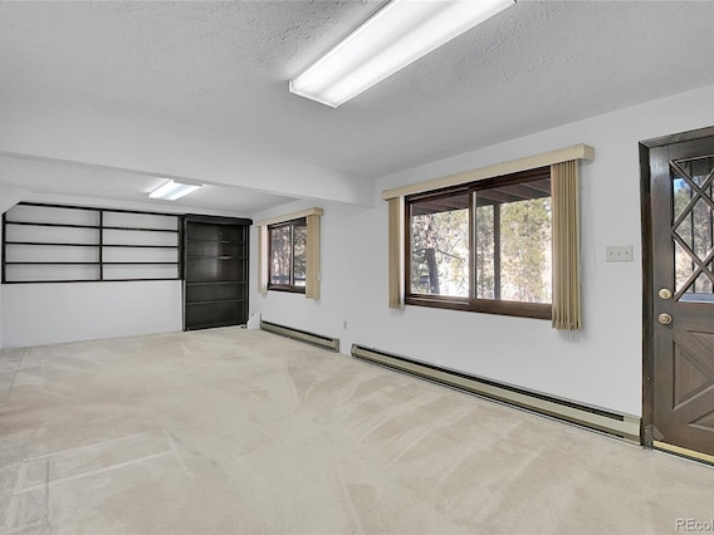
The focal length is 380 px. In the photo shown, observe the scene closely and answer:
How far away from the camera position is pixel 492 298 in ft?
12.1

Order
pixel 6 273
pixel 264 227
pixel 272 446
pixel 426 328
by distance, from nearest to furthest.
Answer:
pixel 272 446, pixel 426 328, pixel 6 273, pixel 264 227

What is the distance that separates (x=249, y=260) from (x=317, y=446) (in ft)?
19.3

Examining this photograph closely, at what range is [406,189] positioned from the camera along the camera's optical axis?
171 inches

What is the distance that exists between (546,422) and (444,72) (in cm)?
270

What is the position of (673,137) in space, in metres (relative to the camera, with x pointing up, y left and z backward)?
(0.88, -2.13, -2.59)

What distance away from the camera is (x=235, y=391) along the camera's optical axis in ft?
12.2

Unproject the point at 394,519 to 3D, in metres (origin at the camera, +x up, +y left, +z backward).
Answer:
(-1.21, -0.18, -1.84)

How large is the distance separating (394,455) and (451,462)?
36cm

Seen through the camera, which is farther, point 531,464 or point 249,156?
point 249,156

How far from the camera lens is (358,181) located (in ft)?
15.5

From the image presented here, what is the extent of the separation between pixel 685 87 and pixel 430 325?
2.82 m

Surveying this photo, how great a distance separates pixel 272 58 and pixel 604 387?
10.5 ft

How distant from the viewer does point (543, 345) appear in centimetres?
324

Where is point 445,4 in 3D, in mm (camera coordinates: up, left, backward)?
(1087, -365, -1580)

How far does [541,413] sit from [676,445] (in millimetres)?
878

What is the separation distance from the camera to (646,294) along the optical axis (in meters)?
2.71

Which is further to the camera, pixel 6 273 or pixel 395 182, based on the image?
pixel 6 273

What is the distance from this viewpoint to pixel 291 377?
4.20 meters

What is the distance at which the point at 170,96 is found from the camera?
2.58 metres

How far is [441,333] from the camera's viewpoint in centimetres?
407

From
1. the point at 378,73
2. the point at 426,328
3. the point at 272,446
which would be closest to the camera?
the point at 378,73

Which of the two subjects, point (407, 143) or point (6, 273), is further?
point (6, 273)
